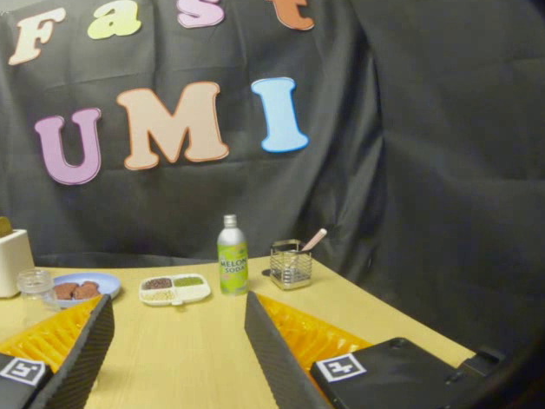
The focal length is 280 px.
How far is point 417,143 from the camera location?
0.835 m

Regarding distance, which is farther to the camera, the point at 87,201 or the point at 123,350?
the point at 87,201

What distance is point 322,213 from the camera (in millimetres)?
968

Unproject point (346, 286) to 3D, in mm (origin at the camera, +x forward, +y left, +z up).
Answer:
(598, -175, -206)

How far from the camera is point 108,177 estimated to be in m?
0.831

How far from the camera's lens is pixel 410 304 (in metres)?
0.851

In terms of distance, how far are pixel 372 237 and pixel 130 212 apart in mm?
868

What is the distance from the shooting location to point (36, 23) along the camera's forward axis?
69.5 centimetres

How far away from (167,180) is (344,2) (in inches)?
45.09

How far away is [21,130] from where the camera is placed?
2.445 feet

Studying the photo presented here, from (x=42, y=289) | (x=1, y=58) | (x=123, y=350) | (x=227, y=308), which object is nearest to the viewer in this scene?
(x=42, y=289)

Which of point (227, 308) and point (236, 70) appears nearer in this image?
point (227, 308)

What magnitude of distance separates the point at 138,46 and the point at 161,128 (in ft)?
1.349

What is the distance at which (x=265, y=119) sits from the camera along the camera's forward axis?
0.931 m

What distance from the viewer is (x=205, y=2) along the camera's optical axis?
2.823ft

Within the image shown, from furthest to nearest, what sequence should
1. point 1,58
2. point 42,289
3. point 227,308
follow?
point 1,58 > point 227,308 > point 42,289

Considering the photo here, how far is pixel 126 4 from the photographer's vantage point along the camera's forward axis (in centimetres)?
79.0

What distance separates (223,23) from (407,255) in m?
1.175

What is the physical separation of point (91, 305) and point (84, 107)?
100.3cm

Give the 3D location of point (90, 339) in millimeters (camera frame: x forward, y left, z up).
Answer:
(87, 68, -67)

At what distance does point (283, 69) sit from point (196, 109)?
1.216ft

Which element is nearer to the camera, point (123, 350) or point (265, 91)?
point (123, 350)

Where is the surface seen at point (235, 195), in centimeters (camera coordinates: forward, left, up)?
(92.4, 11.9, 3.2)
